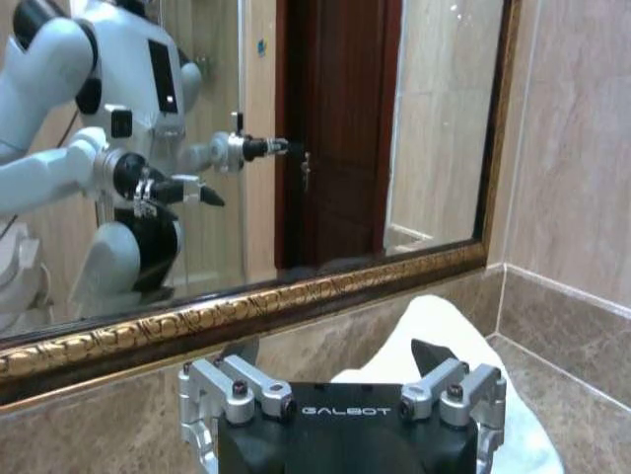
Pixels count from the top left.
**Which of point (116, 334) and point (360, 294) is at the greater distance from the camera?**
Point (360, 294).

**Give me the depth of point (286, 353).**
41.0 centimetres.

**Give the range difference of point (537, 67) relative to the towel at pixel (459, 326).**
14.8 centimetres.

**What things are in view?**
A gold-framed mirror reflecting a robot and a dark wooden door, a white cloth, tiled walls and a black and silver gripper.

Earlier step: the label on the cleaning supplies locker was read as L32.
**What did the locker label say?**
L32

**How far into the scene is point (209, 254), counting from the camera?**
163.1 centimetres.

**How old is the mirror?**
Can't tell from the photo.

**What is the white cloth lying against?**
The brown stone tiles below the mirror.

